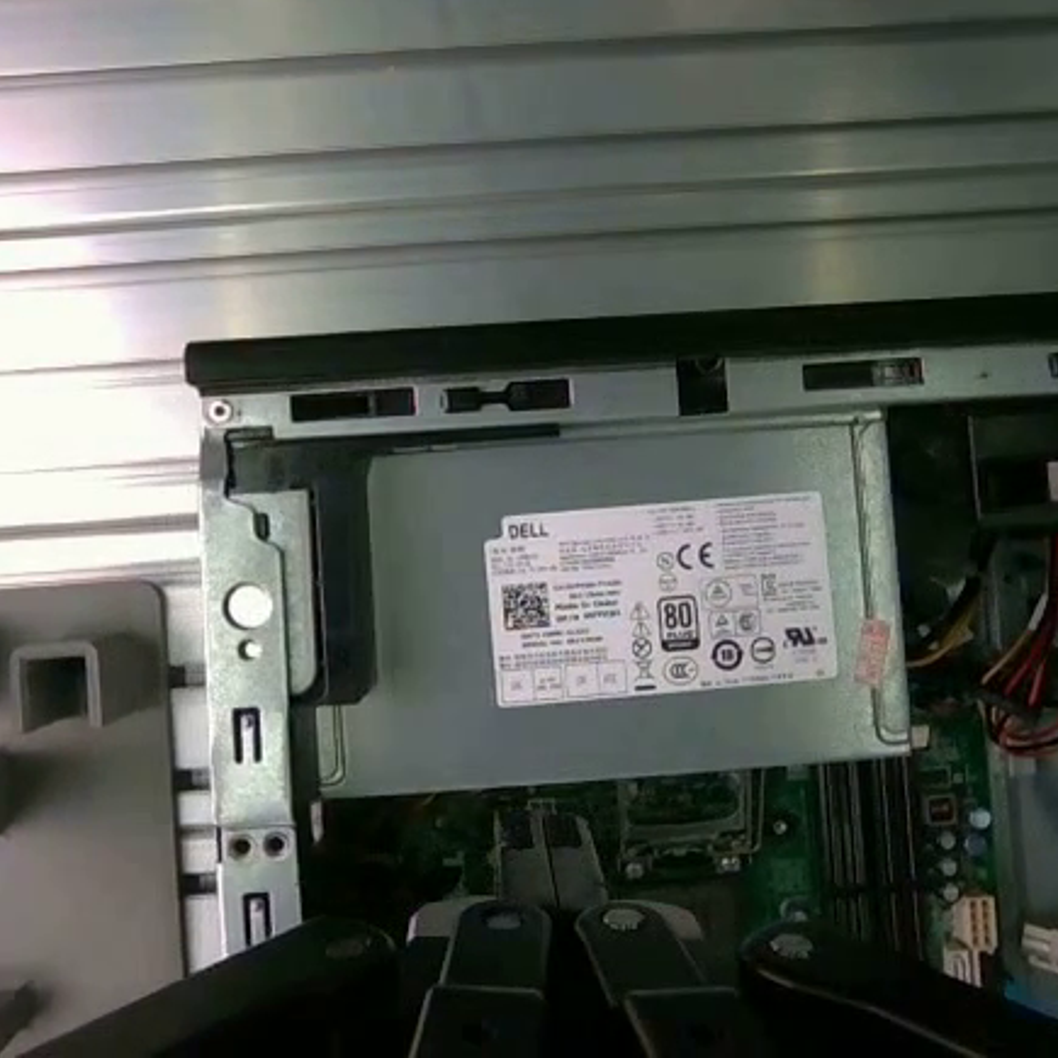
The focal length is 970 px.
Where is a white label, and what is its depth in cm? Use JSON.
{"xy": [667, 597], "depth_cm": 21.7}
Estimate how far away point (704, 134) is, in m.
0.387
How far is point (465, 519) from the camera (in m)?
0.217
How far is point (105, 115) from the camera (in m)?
0.383
